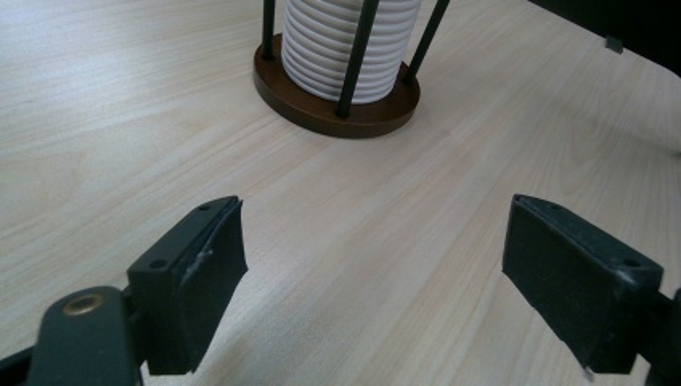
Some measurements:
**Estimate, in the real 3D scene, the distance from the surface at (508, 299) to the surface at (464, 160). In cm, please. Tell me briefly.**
They're about 9.0 centimetres apart.

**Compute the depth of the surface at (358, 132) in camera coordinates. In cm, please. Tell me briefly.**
Depth: 19.6 centimetres.

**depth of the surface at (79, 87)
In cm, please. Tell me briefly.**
17.5 centimetres, roughly.

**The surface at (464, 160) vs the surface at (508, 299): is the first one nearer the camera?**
no

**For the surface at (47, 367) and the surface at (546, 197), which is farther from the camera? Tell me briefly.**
the surface at (546, 197)

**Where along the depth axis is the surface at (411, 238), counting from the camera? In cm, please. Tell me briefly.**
Approximately 16.4 centimetres.

